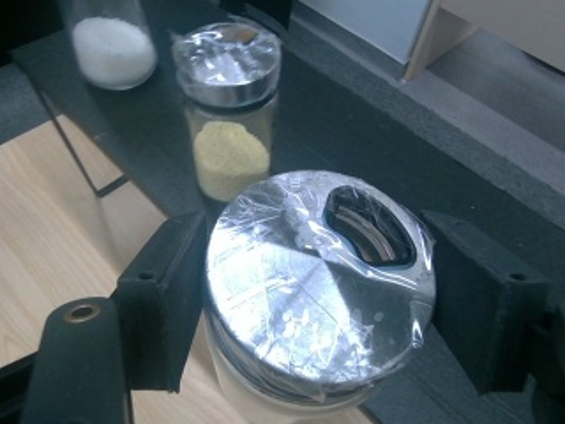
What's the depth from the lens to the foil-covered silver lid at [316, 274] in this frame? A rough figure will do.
87 mm.
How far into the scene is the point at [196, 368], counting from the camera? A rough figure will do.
494 mm.
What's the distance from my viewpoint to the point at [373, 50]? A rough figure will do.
1900 mm.
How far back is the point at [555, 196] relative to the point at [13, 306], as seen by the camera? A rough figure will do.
1069 mm.
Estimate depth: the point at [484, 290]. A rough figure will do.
79 mm.
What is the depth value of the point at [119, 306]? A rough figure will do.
72 mm.
